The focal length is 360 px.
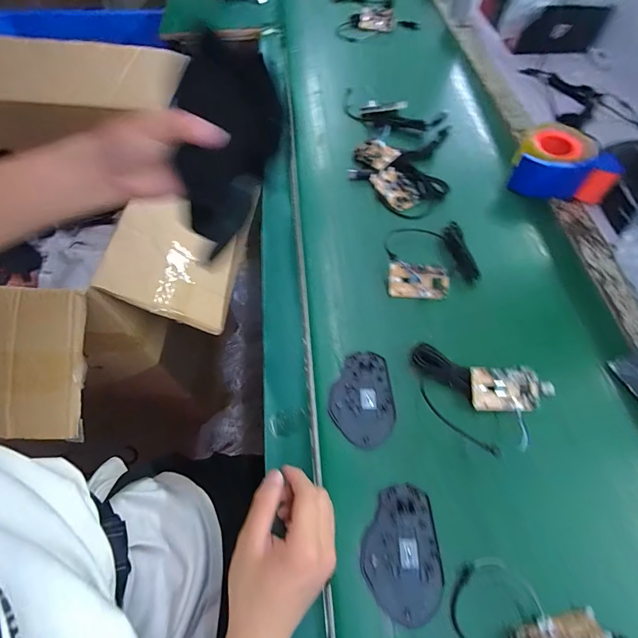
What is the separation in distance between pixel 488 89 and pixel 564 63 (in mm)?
245

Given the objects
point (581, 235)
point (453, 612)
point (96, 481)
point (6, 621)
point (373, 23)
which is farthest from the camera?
point (373, 23)

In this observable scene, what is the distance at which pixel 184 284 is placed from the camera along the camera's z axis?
51.5cm

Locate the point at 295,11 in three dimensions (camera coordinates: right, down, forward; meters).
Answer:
(-0.064, -0.849, 1.003)

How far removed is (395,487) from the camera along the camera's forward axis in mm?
375

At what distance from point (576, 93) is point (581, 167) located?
13.71 inches

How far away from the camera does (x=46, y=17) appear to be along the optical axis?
3.756 ft

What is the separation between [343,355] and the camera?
1.475ft

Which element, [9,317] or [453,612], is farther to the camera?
[9,317]

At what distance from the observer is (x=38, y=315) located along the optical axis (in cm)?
42.1

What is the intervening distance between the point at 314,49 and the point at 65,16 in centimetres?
87.6

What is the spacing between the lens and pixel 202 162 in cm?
30.9

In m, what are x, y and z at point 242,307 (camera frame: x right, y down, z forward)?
(-0.249, -0.037, 1.180)

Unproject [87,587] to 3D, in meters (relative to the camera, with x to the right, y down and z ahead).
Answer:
(-0.197, 0.228, 0.309)

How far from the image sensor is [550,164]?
0.566 meters

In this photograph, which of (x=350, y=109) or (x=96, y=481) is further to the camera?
(x=350, y=109)

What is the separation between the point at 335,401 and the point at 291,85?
0.681 meters

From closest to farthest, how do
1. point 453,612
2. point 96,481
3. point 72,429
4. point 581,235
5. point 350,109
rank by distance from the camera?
point 453,612 < point 72,429 < point 96,481 < point 581,235 < point 350,109

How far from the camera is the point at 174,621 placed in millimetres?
400

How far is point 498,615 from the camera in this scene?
1.059 feet

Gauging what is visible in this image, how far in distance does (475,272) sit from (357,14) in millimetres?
839

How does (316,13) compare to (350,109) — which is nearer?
(350,109)

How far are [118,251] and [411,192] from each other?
0.445m
